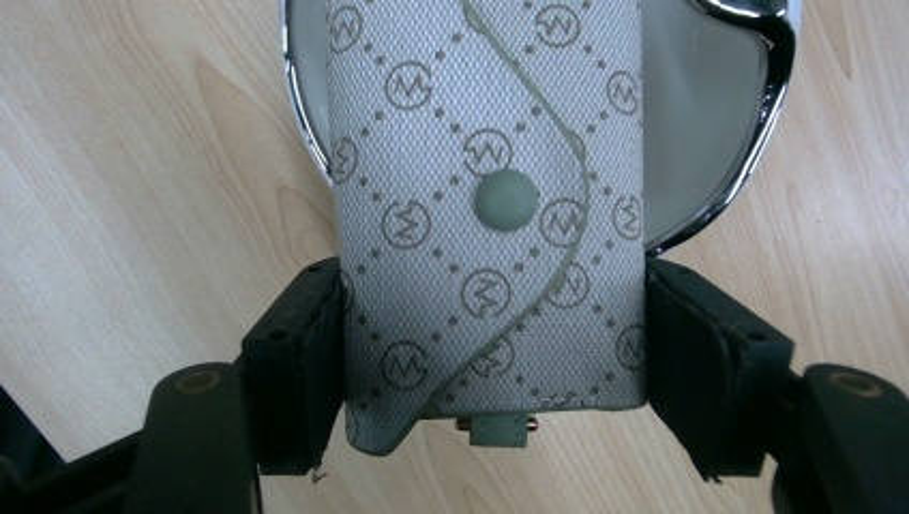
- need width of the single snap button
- 1.1 centimeters.
